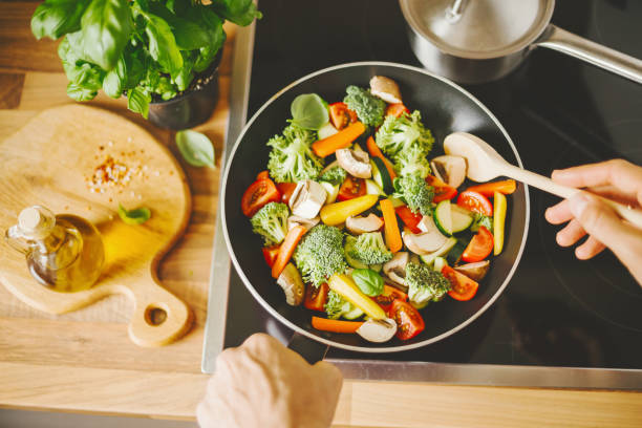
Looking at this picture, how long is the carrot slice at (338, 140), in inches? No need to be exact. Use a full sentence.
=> Measured along its longest side, the carrot slice at (338, 140) is about 2 inches.
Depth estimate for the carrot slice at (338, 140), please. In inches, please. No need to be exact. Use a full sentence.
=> The camera's distance to the carrot slice at (338, 140) comes out to 23 inches.
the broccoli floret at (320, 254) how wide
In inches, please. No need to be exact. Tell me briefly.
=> The broccoli floret at (320, 254) has a width of 2 inches.
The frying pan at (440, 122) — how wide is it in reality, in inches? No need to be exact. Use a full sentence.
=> The true width of the frying pan at (440, 122) is 11 inches.
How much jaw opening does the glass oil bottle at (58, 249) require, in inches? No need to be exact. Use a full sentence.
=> To fit around the glass oil bottle at (58, 249), the fingers should spread 3 inches.
